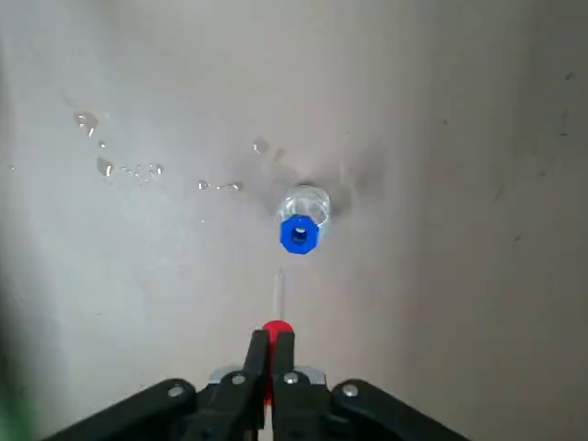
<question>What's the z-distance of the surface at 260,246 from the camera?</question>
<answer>As far as I can tell, the surface at 260,246 is 0.438 m from the camera.</answer>
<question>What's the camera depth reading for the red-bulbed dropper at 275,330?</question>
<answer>Measured from the camera, the red-bulbed dropper at 275,330 is 0.145 m away.</answer>
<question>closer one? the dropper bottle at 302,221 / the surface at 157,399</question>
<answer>Comparing the dropper bottle at 302,221 with the surface at 157,399, the nearer to the camera is the surface at 157,399.</answer>
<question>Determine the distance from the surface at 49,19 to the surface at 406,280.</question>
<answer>Between the surface at 49,19 and the surface at 406,280, the distance is 0.500 m.</answer>
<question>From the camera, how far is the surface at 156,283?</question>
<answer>As far as I can tell, the surface at 156,283 is 0.468 m from the camera.</answer>
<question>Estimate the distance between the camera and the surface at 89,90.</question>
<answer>The distance between the lens and the surface at 89,90 is 0.410 m.</answer>
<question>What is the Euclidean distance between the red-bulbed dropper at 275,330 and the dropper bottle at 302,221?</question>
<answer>The vector from the red-bulbed dropper at 275,330 to the dropper bottle at 302,221 has a length of 0.174 m.</answer>
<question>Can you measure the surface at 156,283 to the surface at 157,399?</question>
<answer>distance from the surface at 156,283 to the surface at 157,399 is roughly 0.399 m</answer>
